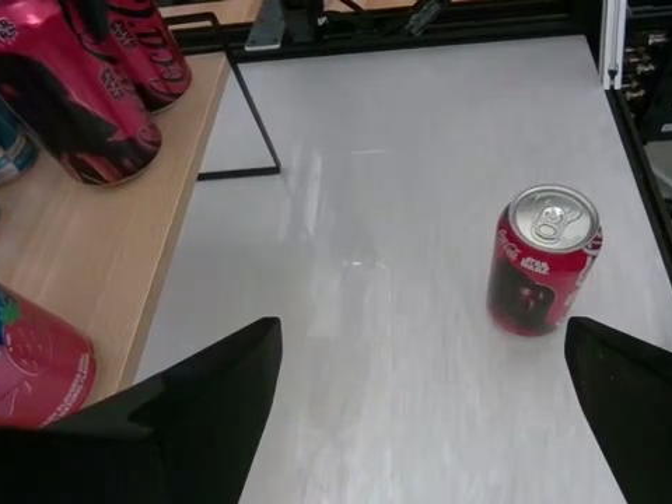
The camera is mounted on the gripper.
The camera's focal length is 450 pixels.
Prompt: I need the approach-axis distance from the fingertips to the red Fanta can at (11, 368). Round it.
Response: 5cm

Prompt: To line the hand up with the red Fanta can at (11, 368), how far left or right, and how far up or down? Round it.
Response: left: 15cm / down: 4cm

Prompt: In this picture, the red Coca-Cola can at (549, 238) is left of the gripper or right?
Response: right

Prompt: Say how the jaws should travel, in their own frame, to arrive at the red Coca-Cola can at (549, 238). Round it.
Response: right: 9cm / down: 3cm / forward: 16cm

